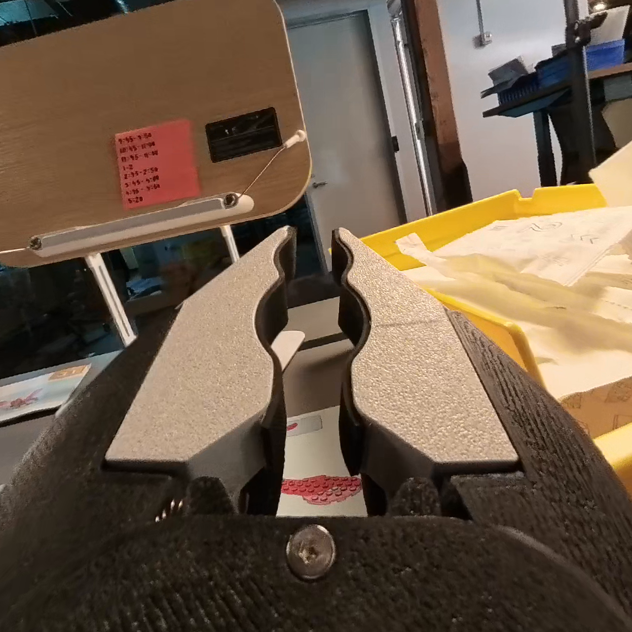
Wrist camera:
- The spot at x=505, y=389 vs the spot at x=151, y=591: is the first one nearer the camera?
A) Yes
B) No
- B
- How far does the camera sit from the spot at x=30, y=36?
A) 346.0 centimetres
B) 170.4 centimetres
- A
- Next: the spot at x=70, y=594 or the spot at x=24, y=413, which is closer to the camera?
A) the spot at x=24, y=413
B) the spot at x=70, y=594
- B
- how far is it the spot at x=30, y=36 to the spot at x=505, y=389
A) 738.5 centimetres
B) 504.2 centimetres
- B
